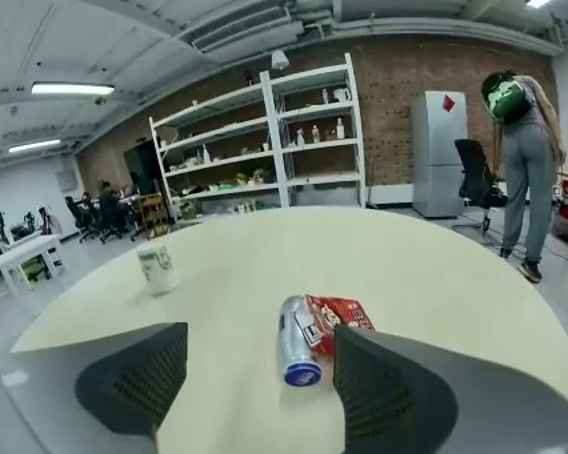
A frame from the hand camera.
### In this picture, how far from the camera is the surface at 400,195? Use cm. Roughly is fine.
278 cm

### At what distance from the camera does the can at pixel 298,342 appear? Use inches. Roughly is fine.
7 in

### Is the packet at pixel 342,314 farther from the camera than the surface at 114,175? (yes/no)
no

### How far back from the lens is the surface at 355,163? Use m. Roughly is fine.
2.77 m

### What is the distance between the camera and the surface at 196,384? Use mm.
175 mm

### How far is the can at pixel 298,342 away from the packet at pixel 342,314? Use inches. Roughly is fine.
2 in

